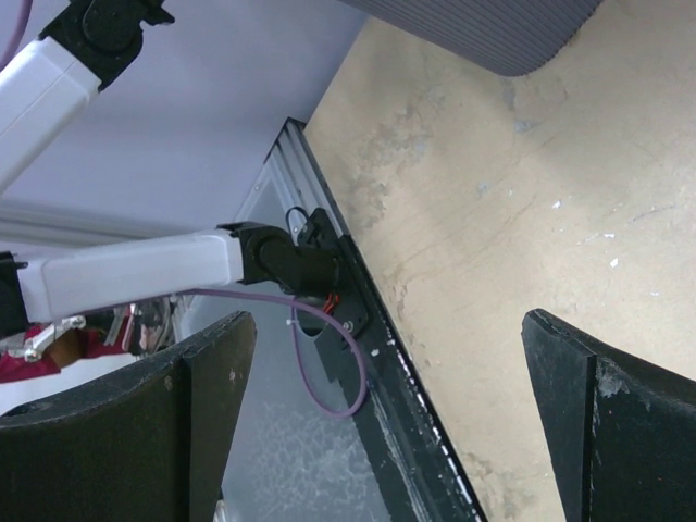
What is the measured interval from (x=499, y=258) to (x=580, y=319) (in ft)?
0.314

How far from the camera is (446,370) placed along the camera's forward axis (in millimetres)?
467

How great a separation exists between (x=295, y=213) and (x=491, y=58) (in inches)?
15.81

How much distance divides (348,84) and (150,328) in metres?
0.960

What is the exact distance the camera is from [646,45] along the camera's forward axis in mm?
339

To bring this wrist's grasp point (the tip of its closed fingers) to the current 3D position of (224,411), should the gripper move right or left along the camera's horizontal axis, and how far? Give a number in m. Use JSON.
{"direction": "left", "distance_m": 0.045}

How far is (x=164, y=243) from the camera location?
49.3cm

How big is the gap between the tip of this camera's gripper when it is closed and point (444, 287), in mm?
343

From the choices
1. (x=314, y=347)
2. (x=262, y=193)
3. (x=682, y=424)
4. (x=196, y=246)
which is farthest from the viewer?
(x=262, y=193)

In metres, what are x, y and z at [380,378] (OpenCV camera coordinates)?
(0.038, 0.136, 0.539)

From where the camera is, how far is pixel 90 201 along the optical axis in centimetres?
78.6

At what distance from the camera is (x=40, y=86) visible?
404 mm

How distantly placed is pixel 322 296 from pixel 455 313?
0.201 metres

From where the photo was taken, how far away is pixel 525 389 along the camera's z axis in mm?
392

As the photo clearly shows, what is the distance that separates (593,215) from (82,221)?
76.3cm

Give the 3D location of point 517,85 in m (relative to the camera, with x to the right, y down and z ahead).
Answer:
(0.160, -0.167, 0.433)

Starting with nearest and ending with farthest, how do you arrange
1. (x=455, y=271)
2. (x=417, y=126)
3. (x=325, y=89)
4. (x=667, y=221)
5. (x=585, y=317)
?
(x=667, y=221), (x=585, y=317), (x=455, y=271), (x=417, y=126), (x=325, y=89)

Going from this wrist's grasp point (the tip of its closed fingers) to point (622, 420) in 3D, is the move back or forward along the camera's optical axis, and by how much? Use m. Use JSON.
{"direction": "back", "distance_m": 0.068}

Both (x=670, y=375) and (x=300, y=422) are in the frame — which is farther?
(x=300, y=422)

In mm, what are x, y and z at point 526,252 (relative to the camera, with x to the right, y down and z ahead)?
(160, -7, 406)

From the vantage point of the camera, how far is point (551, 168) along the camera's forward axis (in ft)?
1.295

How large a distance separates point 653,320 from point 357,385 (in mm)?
341

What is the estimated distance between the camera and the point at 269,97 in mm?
742

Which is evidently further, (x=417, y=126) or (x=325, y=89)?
(x=325, y=89)

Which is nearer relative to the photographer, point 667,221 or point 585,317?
point 667,221

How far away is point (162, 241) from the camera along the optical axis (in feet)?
1.617

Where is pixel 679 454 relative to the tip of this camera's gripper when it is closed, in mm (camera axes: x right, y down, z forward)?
(36, 11, -85)
